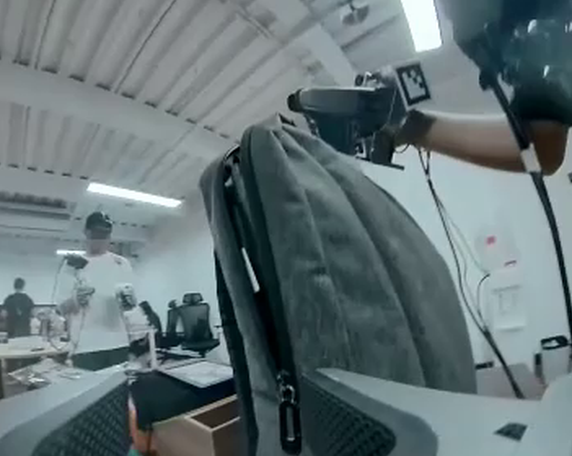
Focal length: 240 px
- How far does the camera sit from the spot at (31, 206)?
1: 7.13 meters
2: 2.48 meters
3: 4.20 meters
4: 12.09 meters
- 2
- At what distance from the camera does the spot at (199, 92) appear?
1: 2.18 meters
2: 1.22 meters
- 1
- Please compare the spot at (330, 96) and the spot at (215, 61) and say which is nearer to the camera.
1: the spot at (330, 96)
2: the spot at (215, 61)
- 1
